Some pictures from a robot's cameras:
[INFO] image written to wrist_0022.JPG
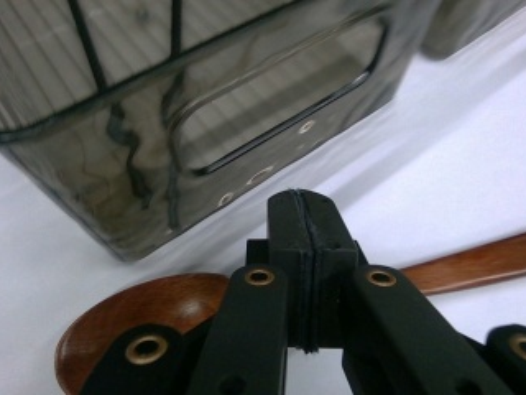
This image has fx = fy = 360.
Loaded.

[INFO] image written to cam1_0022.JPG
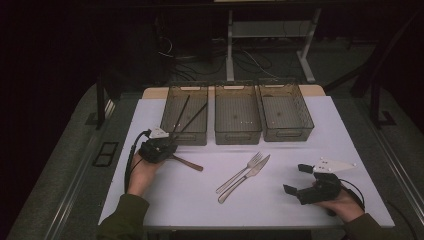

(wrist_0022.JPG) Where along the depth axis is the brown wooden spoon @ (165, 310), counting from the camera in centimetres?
9.6

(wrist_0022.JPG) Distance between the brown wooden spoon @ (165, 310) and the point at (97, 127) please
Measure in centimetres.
5.0

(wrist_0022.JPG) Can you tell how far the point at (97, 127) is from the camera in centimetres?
7.7

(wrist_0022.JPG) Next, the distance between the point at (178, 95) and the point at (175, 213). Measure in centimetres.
5.2

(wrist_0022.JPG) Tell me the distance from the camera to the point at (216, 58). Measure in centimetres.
8.4

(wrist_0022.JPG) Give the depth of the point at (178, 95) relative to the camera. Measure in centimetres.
8.5

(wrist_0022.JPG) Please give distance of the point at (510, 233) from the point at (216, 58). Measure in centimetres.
13.5

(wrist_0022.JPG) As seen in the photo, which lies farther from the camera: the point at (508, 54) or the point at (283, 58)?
point at (508, 54)

